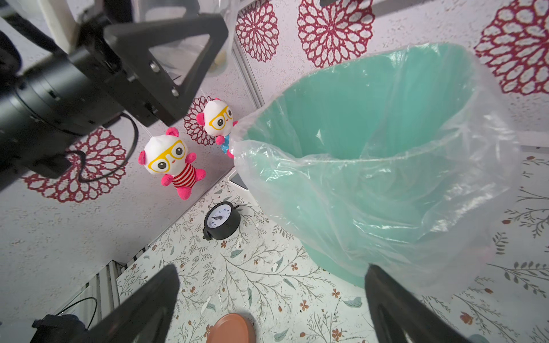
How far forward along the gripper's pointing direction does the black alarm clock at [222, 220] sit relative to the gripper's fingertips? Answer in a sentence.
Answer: To be level with the black alarm clock at [222, 220], the gripper must still advance 0.323 m.
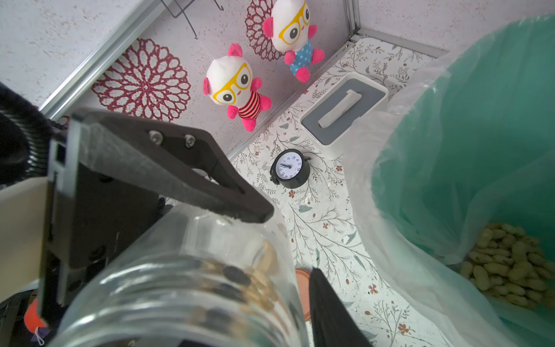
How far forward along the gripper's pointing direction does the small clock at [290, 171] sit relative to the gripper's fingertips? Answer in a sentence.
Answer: To be level with the small clock at [290, 171], the gripper must still advance 0.360 m.
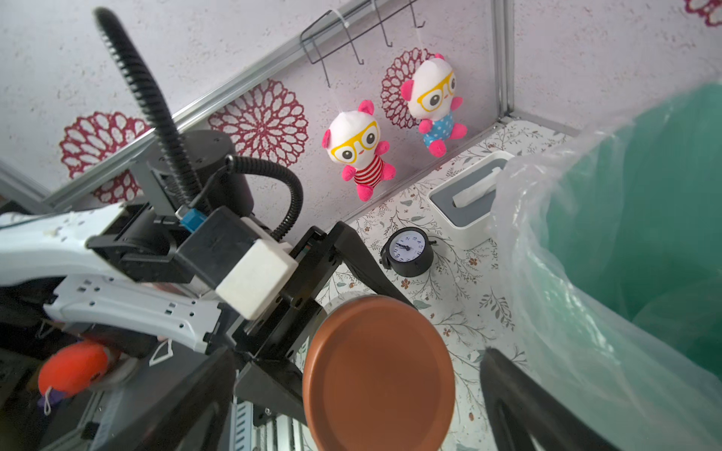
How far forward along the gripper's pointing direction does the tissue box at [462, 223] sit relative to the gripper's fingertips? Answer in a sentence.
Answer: To be level with the tissue box at [462, 223], the gripper must still advance 0.336 m.
